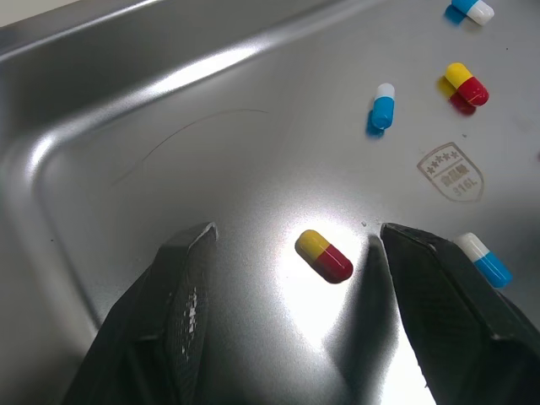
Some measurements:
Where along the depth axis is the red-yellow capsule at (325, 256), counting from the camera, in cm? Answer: ~10.0 centimeters
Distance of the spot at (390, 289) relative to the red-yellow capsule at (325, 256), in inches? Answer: ~0.9 inches
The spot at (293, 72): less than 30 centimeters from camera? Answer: Yes
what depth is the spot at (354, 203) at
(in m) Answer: ~0.110 meters
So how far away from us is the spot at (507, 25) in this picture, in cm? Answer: ~14.9 centimeters
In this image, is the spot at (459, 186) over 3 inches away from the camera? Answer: Yes
